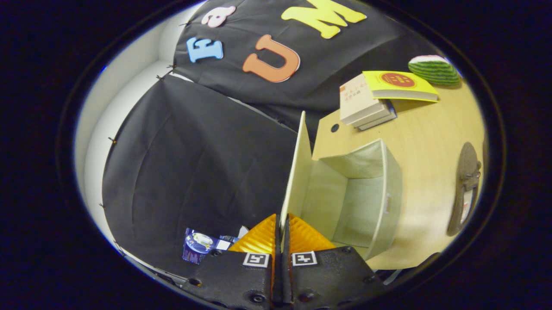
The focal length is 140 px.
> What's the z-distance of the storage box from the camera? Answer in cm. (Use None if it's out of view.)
~18.9 cm
